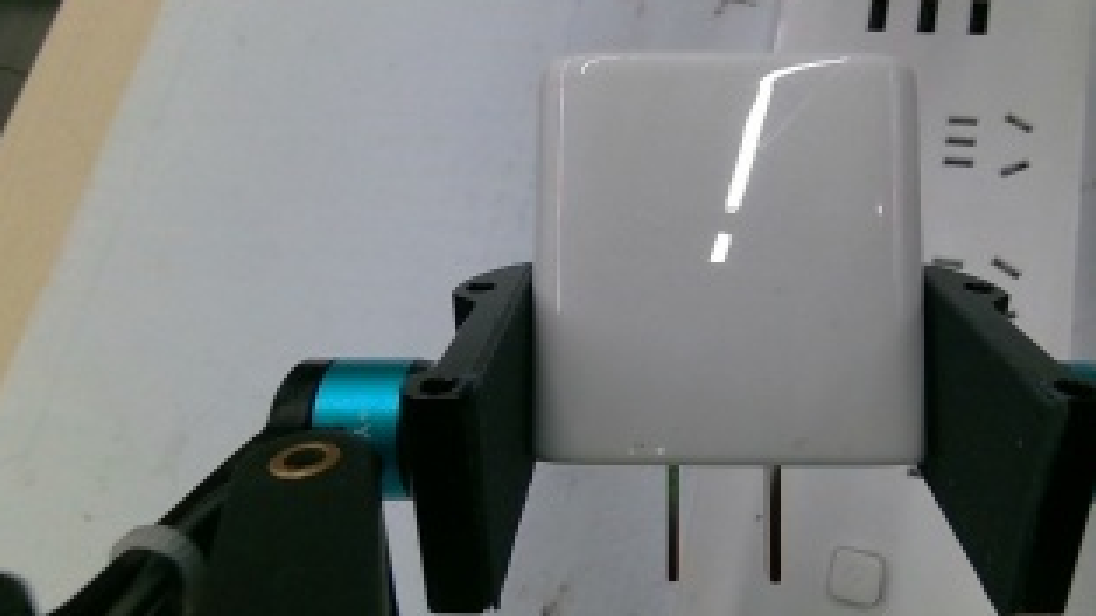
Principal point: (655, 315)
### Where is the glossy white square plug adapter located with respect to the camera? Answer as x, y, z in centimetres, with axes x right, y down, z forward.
(0.9, -0.8, 9.3)

